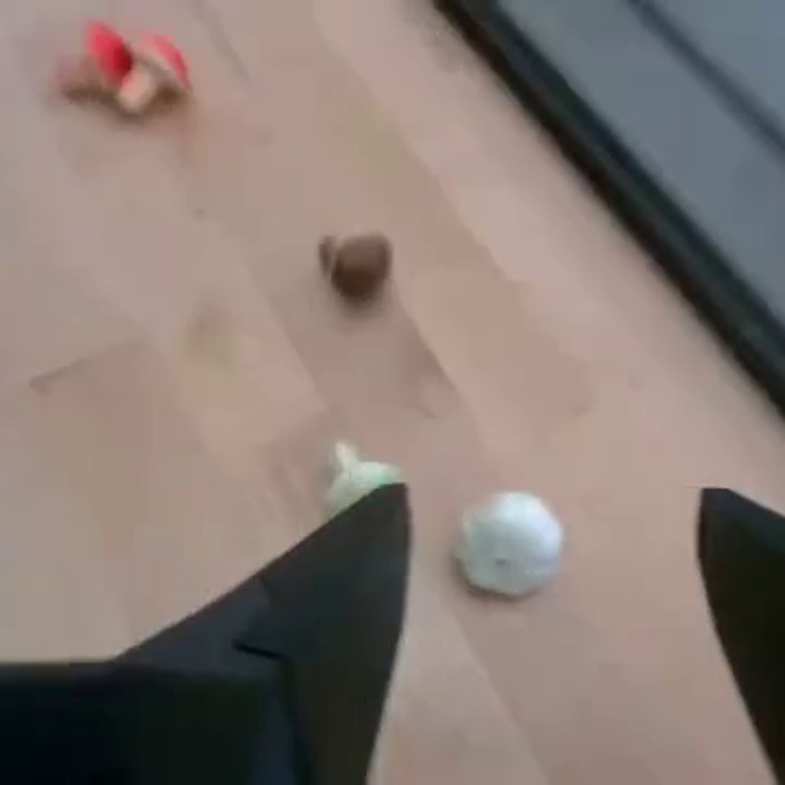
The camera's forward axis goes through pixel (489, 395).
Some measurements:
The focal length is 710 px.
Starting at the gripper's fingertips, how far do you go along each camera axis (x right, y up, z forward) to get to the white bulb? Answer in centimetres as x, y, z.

(-0.7, -2.8, 11.9)

